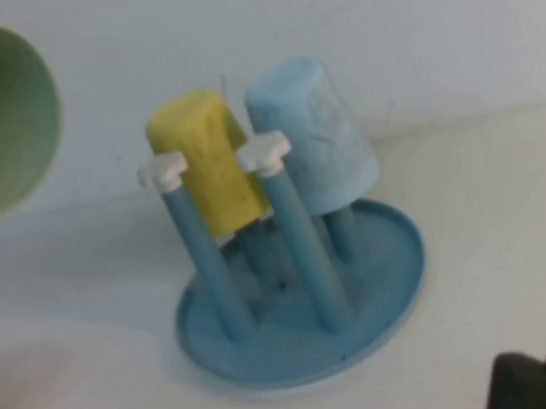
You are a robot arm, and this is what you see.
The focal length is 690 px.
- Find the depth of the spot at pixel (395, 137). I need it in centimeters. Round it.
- Around 63 cm.
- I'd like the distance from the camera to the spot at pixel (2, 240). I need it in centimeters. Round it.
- Around 79 cm.
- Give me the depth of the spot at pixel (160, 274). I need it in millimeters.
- Around 606 mm.
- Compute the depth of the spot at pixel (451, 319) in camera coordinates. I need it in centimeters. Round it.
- Around 43 cm.
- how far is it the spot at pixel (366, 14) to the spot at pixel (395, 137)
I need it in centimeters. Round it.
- Around 12 cm.
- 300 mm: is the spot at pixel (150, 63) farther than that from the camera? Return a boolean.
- True
